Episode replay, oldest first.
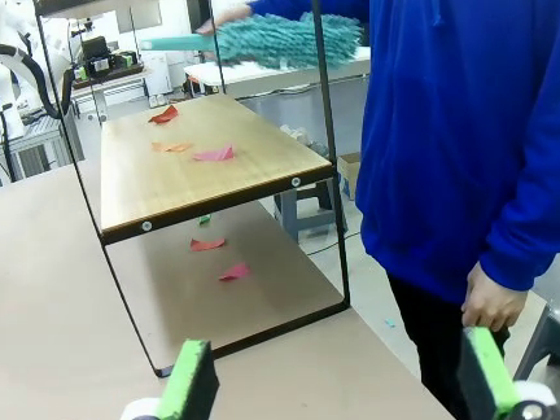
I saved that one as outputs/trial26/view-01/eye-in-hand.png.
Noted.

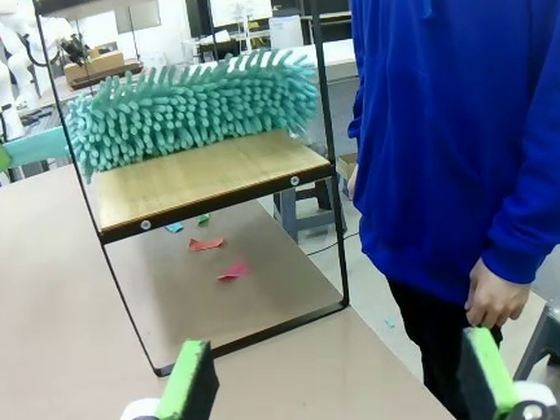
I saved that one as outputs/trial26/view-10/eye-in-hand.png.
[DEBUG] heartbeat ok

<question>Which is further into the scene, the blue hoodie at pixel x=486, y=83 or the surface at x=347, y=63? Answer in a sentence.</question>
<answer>Of the two, the blue hoodie at pixel x=486, y=83 and the surface at x=347, y=63, the farther is the surface at x=347, y=63.</answer>
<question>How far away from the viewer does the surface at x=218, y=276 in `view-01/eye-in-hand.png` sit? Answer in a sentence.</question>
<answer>From the lens, the surface at x=218, y=276 in `view-01/eye-in-hand.png` is about 564 mm away.</answer>
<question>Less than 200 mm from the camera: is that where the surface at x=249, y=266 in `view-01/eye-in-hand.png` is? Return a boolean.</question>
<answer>false</answer>
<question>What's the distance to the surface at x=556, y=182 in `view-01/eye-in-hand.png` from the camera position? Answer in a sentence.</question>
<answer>The distance from the camera to the surface at x=556, y=182 in `view-01/eye-in-hand.png` is 402 mm.</answer>
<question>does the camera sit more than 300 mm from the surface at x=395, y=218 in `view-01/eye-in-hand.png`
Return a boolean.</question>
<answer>true</answer>
